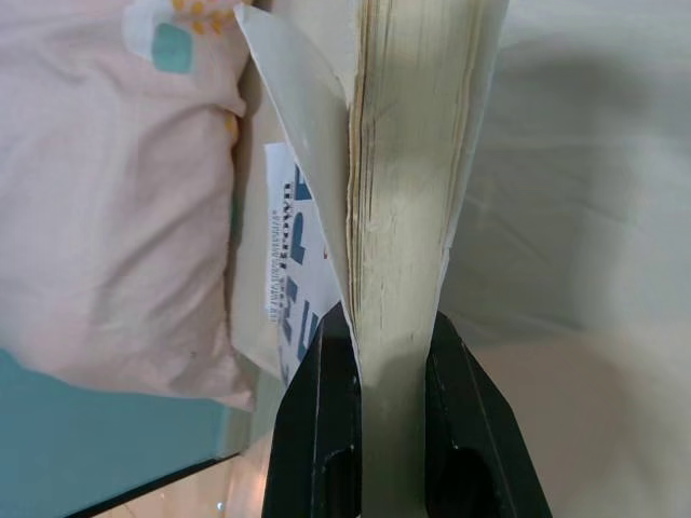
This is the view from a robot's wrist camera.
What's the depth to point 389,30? 6.7cm
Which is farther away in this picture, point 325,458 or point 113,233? Point 113,233
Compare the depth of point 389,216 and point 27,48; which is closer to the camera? Point 389,216
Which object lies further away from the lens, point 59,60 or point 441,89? Point 59,60
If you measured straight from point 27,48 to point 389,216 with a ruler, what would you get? 24.2cm
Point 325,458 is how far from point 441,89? 5.8cm
